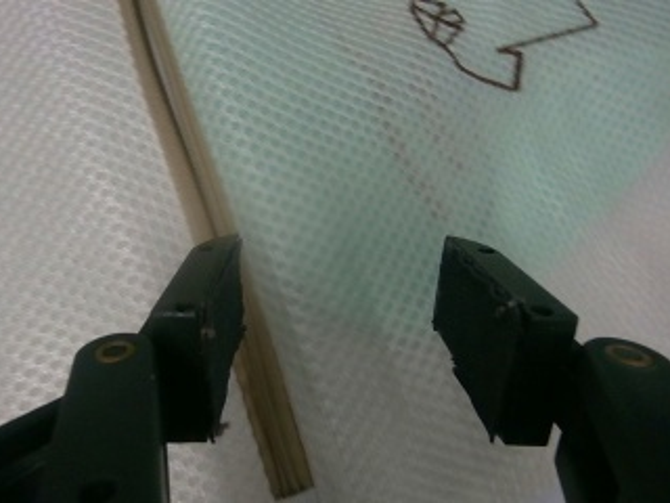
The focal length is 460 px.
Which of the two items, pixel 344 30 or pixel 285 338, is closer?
pixel 285 338

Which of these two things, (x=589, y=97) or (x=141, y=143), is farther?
(x=589, y=97)

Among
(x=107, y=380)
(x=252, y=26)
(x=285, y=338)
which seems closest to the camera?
(x=107, y=380)

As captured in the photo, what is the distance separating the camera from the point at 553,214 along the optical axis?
16.7 cm

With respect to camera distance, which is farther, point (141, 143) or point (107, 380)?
point (141, 143)

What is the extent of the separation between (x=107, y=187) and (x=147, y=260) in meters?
0.029

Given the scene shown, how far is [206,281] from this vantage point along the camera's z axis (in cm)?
7.8

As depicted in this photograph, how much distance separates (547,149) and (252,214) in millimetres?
111

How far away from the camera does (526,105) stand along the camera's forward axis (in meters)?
0.175

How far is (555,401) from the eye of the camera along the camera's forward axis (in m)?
0.076

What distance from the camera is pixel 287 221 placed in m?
0.142

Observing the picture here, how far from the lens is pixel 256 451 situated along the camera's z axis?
0.128 metres

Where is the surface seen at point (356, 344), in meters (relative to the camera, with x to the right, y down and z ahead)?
(0.006, 0.028, 0.138)

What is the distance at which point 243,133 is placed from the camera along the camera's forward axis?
147 millimetres

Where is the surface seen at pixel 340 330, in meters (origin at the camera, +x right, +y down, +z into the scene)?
(0.001, 0.024, 0.138)

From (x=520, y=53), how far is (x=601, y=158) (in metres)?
0.049

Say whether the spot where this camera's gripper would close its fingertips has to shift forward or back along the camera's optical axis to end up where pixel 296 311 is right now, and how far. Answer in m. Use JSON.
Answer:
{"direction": "forward", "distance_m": 0.023}

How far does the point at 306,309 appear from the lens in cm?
13.7

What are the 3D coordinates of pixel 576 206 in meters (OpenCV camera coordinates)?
(0.085, -0.016, 0.170)

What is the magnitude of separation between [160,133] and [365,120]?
2.77 inches

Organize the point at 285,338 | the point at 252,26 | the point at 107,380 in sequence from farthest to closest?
the point at 252,26, the point at 285,338, the point at 107,380

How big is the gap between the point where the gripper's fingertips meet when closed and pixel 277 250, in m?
0.032

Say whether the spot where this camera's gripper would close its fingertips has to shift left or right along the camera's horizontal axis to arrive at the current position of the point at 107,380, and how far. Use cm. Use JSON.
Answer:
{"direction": "left", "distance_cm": 2.9}

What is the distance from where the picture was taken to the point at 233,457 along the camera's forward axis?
0.127m

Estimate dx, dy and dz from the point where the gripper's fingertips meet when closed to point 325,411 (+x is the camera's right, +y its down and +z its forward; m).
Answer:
(-0.002, 0.039, 0.018)

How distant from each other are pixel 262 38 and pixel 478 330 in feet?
0.418

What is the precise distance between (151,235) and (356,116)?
0.264ft
